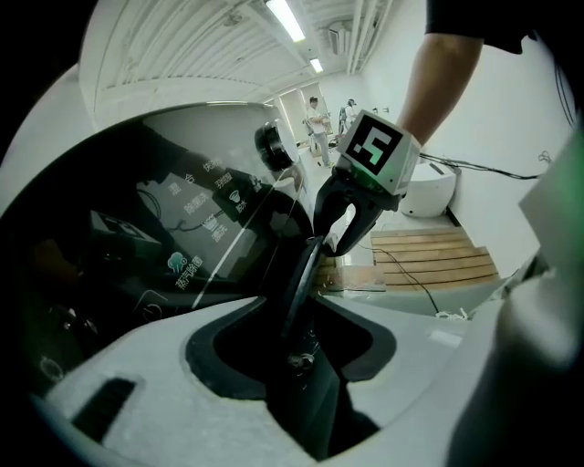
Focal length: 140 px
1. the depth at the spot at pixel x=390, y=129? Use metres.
0.105 metres
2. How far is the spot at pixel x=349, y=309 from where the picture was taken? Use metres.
0.071 metres
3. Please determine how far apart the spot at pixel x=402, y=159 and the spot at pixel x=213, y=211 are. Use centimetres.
17.0 centimetres
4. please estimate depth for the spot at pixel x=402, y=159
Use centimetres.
10.5 centimetres
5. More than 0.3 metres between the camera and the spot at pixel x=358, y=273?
yes
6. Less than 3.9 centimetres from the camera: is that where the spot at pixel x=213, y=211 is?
no
